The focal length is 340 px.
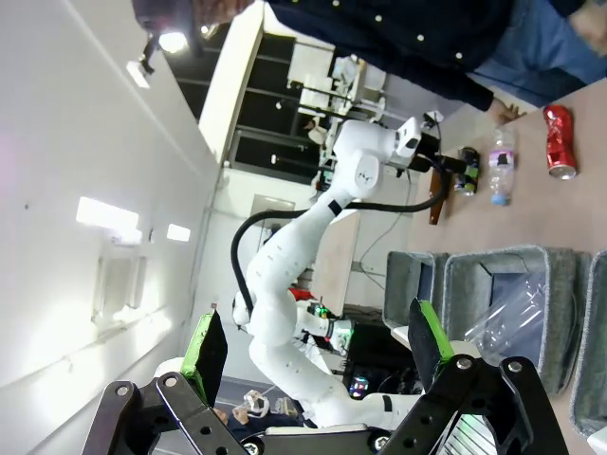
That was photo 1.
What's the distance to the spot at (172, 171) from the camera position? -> About 3.74 m.
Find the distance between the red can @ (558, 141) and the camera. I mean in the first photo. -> About 0.45 m.
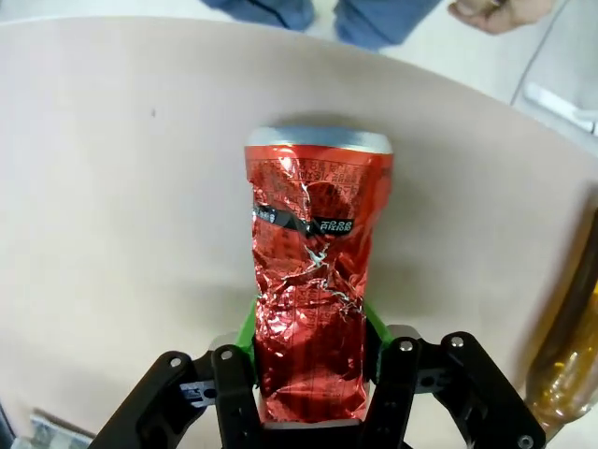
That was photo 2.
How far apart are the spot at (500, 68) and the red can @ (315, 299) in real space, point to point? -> About 0.94 m.
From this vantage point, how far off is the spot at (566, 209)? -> About 0.12 m.
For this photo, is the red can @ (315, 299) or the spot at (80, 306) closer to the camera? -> The red can @ (315, 299).
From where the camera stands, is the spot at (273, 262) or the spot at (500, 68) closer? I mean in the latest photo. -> The spot at (273, 262).
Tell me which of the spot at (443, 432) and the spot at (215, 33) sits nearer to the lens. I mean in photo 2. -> The spot at (215, 33).
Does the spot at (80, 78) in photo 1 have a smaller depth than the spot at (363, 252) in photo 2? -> No.
